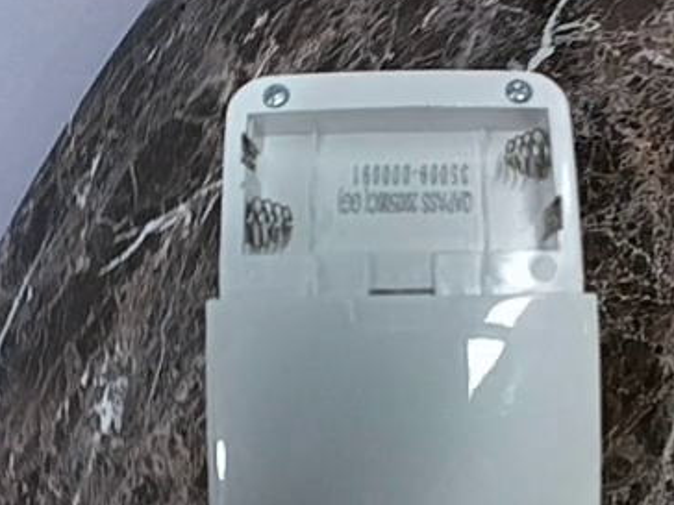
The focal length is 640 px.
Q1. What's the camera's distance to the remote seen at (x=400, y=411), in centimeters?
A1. Roughly 8.0 centimeters

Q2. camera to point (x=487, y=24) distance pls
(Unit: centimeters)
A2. Roughly 30.0 centimeters

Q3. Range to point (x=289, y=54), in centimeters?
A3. Roughly 37.2 centimeters

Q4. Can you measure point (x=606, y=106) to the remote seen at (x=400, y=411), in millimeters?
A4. Roughly 214 millimeters

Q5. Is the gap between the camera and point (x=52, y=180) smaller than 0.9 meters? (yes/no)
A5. Yes

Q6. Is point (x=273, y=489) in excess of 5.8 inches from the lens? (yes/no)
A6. No

